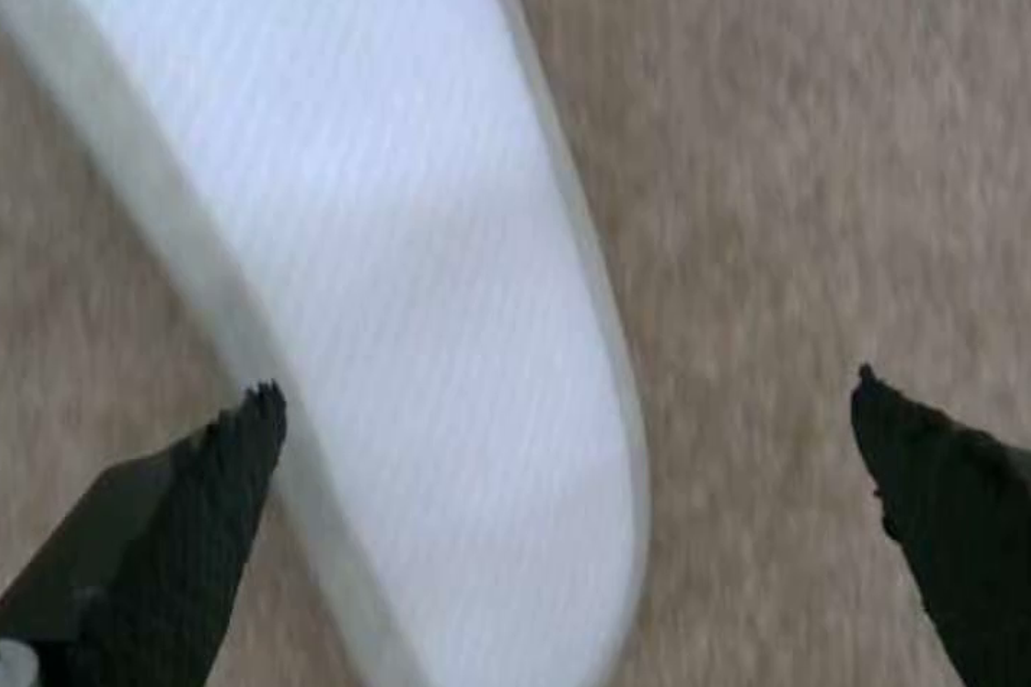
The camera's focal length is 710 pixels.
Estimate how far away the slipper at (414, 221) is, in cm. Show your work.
Actual size ≈ 9.1 cm
Edges: (211, 336), (563, 137)
Apparent size = √((563 - 211)² + (336 - 137)²) = 404 px
Depth = focal length · actual size / apparent size = 710 · 9.1 / 404 = 16.0 cm
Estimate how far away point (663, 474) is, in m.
0.193
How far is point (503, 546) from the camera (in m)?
0.159
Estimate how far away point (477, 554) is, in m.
0.156
